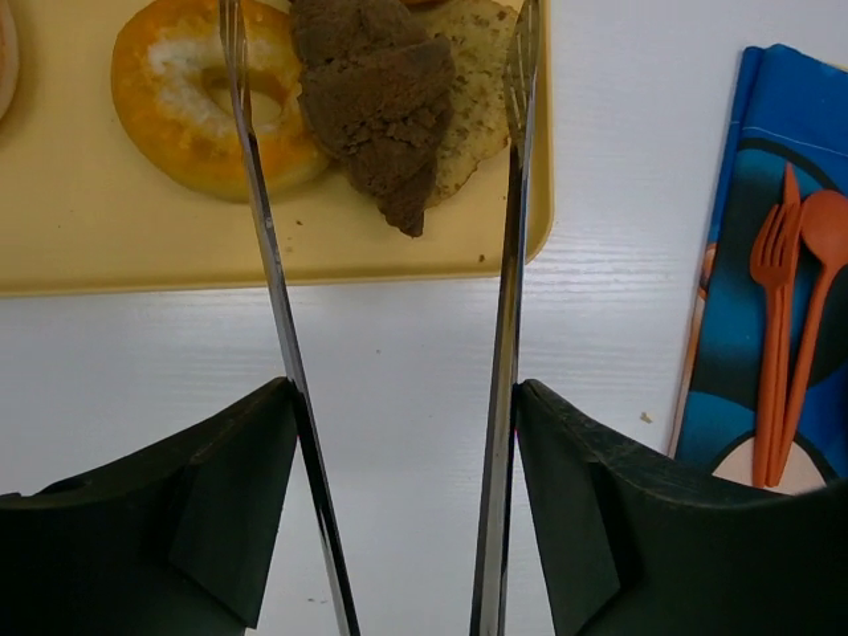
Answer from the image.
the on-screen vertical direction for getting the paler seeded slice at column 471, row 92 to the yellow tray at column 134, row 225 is down
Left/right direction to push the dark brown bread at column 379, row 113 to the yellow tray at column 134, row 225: left.
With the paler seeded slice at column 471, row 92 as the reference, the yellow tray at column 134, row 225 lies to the left in the picture.
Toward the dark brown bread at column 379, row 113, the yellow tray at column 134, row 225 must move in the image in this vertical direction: up.
